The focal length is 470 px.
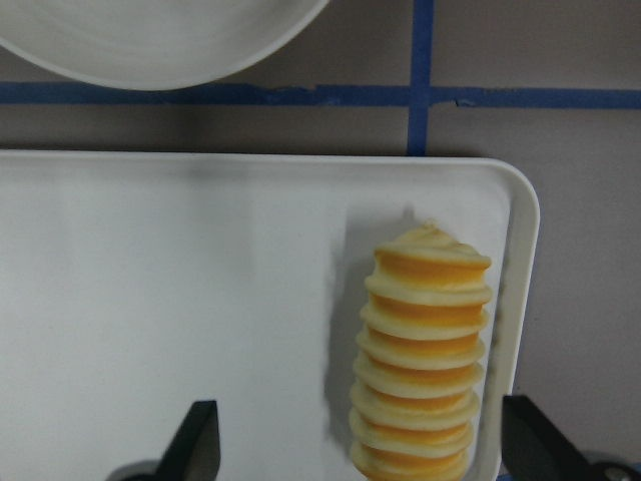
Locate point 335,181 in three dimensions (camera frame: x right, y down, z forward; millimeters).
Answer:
(6, -30, 236)

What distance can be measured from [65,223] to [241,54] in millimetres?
122

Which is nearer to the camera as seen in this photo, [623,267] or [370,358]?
[370,358]

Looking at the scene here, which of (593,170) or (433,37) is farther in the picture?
(593,170)

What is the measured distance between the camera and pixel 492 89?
9.11 inches

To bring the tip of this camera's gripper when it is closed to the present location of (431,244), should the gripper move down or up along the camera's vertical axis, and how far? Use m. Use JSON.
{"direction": "up", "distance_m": 0.056}

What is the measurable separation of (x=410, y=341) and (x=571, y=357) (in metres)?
0.124

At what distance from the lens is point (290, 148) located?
0.759 feet

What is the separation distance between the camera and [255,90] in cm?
22.3

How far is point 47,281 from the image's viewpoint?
0.783ft

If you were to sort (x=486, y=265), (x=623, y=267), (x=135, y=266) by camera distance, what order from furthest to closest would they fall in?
(x=623, y=267) → (x=135, y=266) → (x=486, y=265)

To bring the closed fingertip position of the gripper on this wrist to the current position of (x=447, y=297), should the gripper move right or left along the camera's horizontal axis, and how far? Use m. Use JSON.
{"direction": "right", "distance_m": 0.045}

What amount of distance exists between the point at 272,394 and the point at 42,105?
18.9cm

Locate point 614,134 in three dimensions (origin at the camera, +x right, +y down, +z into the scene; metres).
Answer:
(0.153, -0.055, 0.243)

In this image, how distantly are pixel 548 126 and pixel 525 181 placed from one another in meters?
0.033

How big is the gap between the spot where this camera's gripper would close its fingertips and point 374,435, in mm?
81

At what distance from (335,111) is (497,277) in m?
0.127

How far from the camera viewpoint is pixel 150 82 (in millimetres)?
195

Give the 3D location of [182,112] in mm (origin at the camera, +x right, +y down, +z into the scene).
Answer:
(-67, -61, 223)

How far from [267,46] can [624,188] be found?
202 millimetres

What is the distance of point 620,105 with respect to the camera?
0.783 feet

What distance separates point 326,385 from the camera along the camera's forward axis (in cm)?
26.8

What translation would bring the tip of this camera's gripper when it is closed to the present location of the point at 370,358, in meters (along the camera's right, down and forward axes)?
(0.012, 0.002, 0.075)

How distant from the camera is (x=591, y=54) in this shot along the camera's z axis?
0.756 feet

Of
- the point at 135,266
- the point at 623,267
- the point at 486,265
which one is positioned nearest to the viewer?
the point at 486,265

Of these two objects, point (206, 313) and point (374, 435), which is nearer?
point (374, 435)

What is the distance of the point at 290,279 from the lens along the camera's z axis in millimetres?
249
